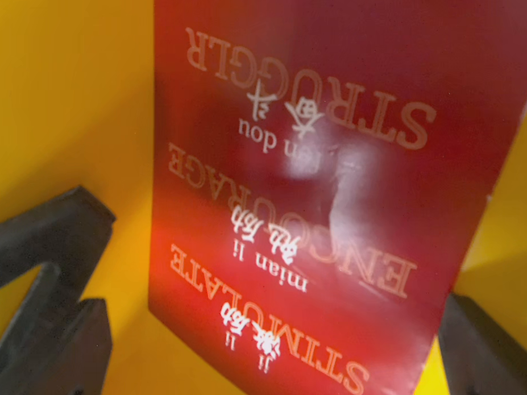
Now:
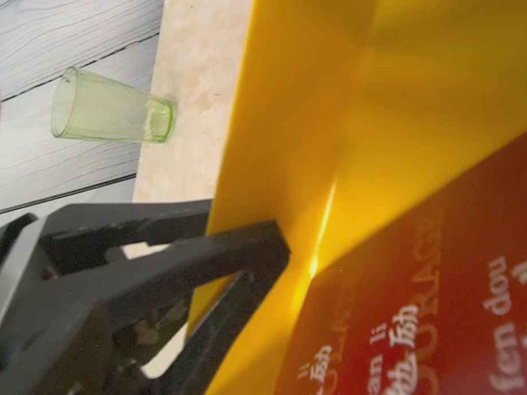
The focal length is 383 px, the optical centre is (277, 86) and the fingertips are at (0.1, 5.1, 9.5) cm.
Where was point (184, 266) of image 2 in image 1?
out of view
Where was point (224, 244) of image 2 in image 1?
out of view
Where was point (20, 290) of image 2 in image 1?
out of view
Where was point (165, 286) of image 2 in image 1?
out of view
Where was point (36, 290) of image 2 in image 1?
out of view
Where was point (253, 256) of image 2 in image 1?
[50, 242]
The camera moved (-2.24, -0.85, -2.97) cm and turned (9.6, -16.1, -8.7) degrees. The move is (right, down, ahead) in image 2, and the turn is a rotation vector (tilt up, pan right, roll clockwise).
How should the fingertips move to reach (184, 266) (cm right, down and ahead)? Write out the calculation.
In image 1: out of view, so can't triangulate
Estimated depth: about 10.8 cm
Right of the camera: about -2.6 cm
Down from the camera: about 4.7 cm
Offset = (right, down, depth) - fingertips = (-2.6, 4.7, 10.8) - (0.1, 5.1, 9.5) = (-2.7, -0.4, 1.3) cm
Between the fingers? maybe
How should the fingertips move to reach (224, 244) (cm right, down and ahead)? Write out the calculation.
In image 1: out of view, so can't triangulate
Estimated depth: about 11.6 cm
Right of the camera: about -1.6 cm
Down from the camera: about 4.5 cm
Offset = (right, down, depth) - fingertips = (-1.6, 4.5, 11.6) - (0.1, 5.1, 9.5) = (-1.7, -0.6, 2.1) cm
Between the fingers? no
